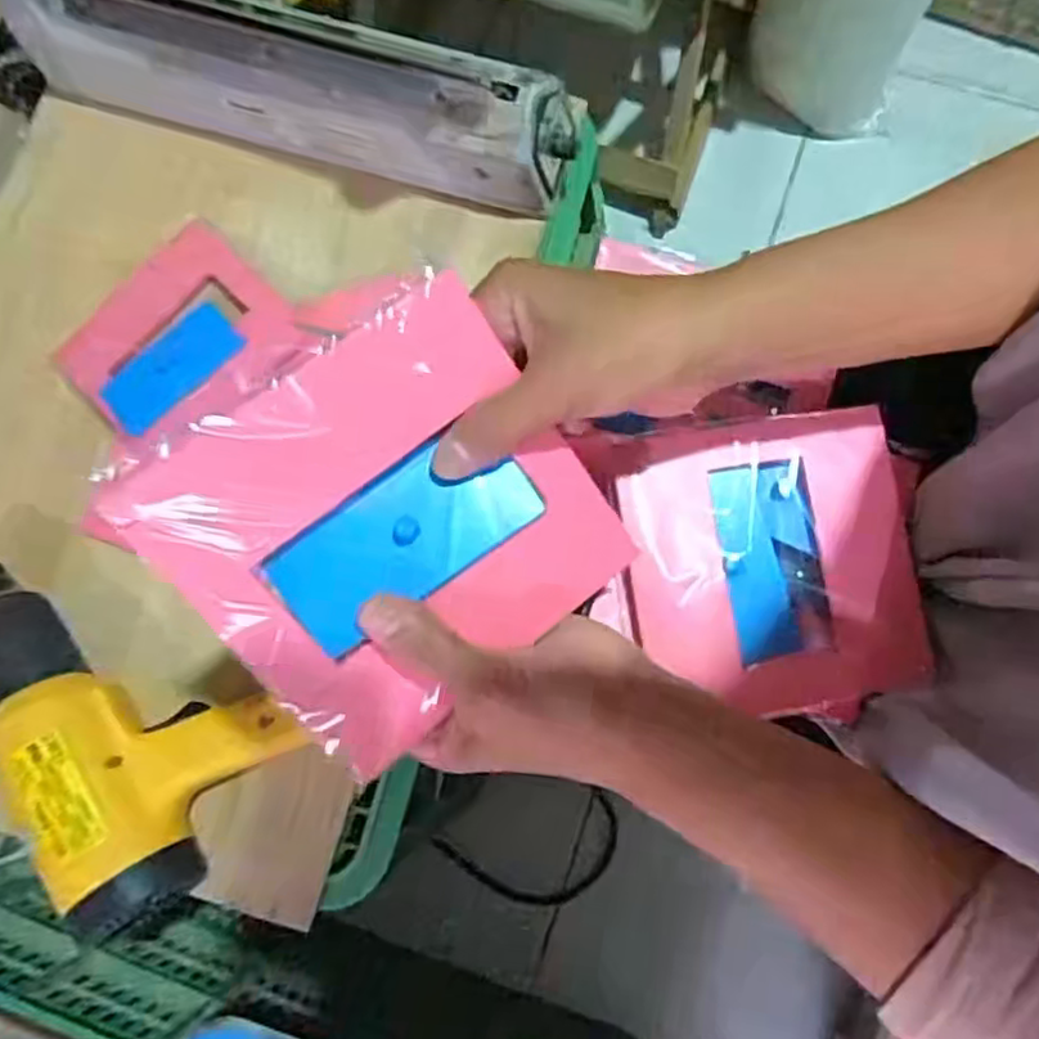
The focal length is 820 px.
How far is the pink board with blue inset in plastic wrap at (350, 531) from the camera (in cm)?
29.9
